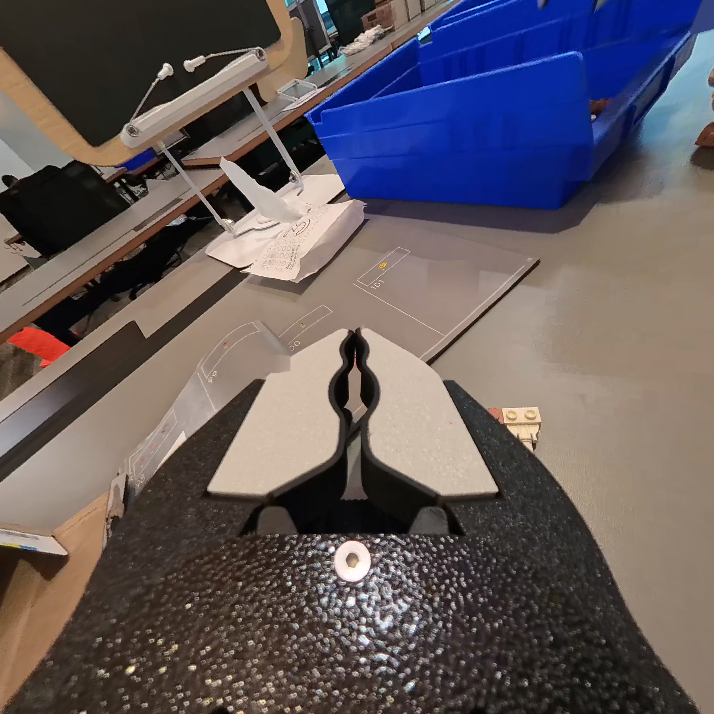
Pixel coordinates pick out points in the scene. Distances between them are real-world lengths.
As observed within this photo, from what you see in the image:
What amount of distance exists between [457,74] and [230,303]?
0.415 m

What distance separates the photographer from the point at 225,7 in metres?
0.367

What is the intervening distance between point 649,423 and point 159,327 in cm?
45.9

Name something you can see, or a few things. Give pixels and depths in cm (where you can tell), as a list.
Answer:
- small cream studded brick (522, 421): 14.3 cm
- grey table (579, 367): 16.4 cm
- open grey instruction booklet (425, 293)

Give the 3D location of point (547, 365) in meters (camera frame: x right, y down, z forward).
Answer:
(0.109, 0.005, 0.172)

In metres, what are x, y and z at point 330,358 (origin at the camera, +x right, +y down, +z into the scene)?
(-0.009, 0.000, 0.105)

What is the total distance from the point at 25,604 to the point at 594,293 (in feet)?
1.370

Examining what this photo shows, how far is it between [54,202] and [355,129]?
262.5 centimetres

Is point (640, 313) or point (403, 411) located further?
point (640, 313)

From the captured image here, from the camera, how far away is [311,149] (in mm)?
1927

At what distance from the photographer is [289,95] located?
1.611m

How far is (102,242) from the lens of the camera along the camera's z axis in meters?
1.466

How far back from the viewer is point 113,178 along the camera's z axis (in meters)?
2.882

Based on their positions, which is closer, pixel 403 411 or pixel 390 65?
pixel 403 411

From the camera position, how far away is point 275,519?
0.189 ft

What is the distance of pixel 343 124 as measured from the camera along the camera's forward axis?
1.036 feet

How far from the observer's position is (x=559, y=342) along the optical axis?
178mm

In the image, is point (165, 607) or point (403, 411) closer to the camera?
point (165, 607)
